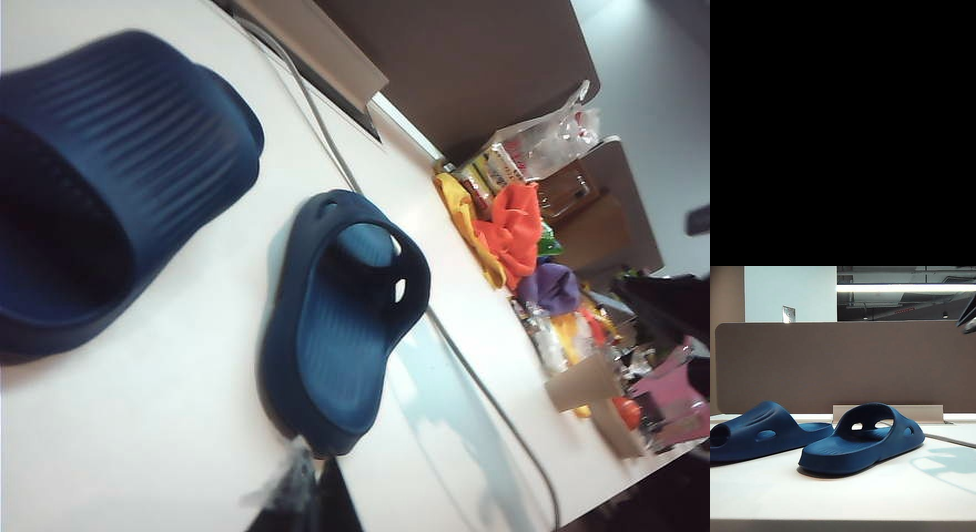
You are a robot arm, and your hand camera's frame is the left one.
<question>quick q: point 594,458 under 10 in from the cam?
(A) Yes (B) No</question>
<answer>(B)</answer>
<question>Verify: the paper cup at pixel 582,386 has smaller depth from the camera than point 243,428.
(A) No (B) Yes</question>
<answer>(A)</answer>
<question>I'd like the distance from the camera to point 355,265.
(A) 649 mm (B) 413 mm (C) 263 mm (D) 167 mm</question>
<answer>(B)</answer>
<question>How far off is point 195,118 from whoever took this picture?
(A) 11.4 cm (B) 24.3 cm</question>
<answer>(B)</answer>
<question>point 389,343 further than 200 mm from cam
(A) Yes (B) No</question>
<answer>(A)</answer>
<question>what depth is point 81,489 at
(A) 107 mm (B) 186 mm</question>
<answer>(B)</answer>
